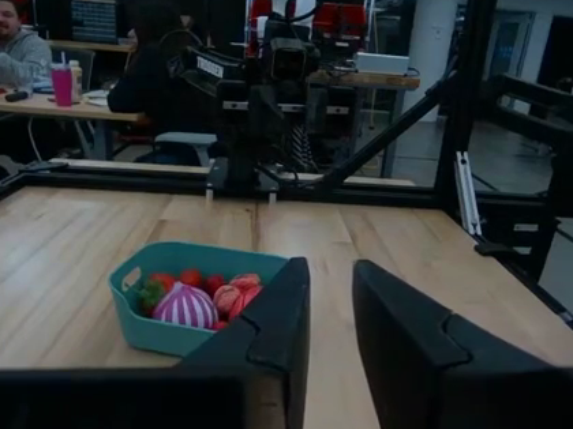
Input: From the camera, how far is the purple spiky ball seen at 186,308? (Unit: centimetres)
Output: 37.1 centimetres
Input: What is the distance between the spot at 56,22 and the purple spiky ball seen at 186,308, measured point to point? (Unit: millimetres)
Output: 4915 millimetres
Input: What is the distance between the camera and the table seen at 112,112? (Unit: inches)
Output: 81.0 inches
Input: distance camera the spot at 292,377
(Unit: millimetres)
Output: 63 millimetres
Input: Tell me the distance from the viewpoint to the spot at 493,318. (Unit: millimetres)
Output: 470 millimetres
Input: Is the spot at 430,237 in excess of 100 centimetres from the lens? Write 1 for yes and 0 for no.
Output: 0
